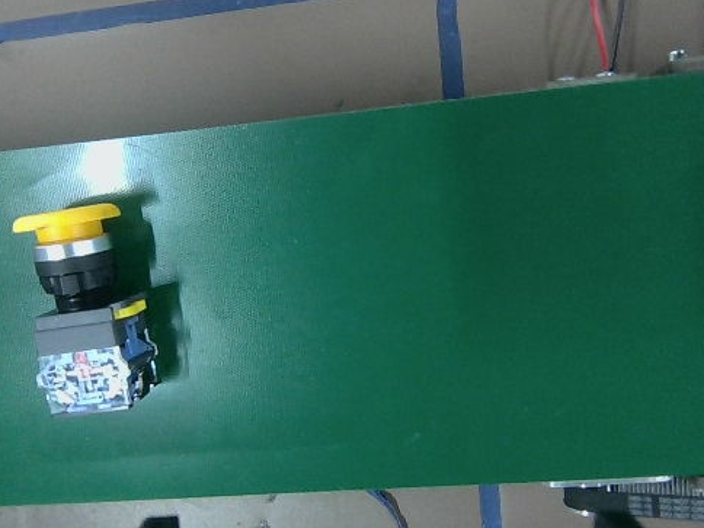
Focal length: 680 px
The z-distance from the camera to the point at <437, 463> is 27 centimeters.
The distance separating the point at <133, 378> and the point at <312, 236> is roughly 9 centimeters.
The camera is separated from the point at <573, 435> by 26 centimeters.
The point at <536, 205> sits 26 centimeters from the camera.
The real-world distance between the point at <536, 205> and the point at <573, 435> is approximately 9 centimeters.
